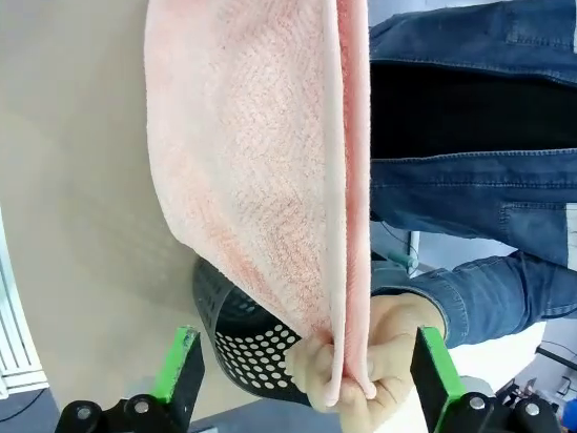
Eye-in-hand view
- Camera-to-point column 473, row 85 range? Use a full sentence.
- The camera is separated from point column 473, row 85 by 458 mm.
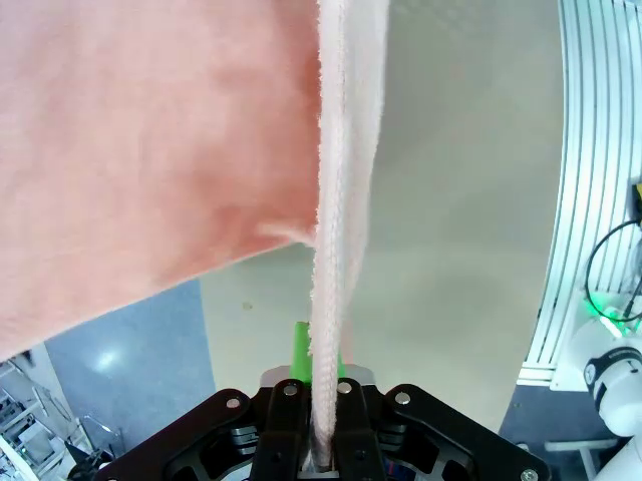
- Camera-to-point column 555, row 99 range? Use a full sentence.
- The camera is separated from point column 555, row 99 by 407 mm.
